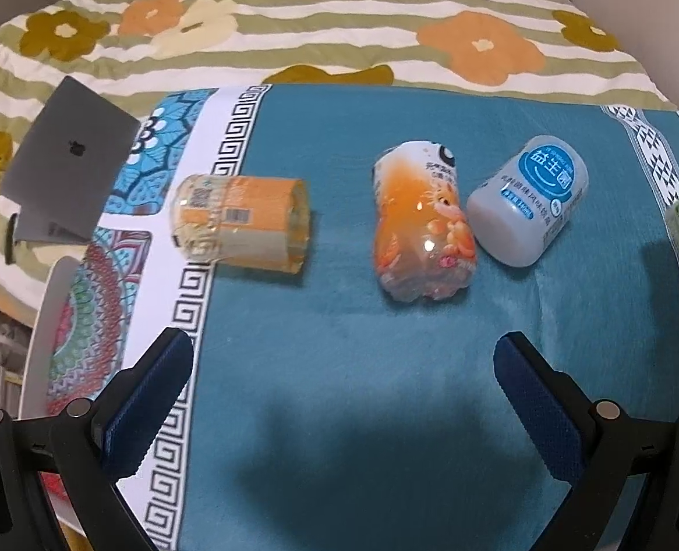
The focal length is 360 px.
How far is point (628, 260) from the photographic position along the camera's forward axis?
220 millimetres

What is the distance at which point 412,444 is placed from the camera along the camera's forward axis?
19.3cm

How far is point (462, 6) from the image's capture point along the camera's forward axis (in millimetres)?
650

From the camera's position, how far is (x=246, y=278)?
0.240 m

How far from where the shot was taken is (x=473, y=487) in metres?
0.177

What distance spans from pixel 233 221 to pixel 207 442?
5.49 inches

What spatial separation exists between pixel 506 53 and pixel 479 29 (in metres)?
0.095

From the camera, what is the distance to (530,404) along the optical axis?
8.6cm

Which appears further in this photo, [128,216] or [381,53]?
[381,53]

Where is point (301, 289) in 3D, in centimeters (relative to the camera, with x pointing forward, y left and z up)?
(23.5, 2.5, -0.9)

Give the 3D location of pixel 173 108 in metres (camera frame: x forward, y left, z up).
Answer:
(0.318, 0.176, 0.170)

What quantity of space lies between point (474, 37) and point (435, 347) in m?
0.713

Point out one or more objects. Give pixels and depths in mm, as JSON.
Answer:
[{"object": "blue cloth", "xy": [378, 397], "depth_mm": 205}, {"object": "white-and-blue cup", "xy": [529, 199], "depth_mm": 180}, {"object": "grey laptop", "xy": [69, 159], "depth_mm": 460}, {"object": "floral quilt", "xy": [319, 25], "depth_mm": 644}, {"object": "yellow cup", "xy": [244, 226], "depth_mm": 194}]

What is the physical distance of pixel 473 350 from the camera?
21.0 cm

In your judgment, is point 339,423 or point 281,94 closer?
point 339,423

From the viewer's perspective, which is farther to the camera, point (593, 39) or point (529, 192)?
point (593, 39)

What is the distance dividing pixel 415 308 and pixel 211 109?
10.45 inches

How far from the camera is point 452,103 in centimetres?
29.5
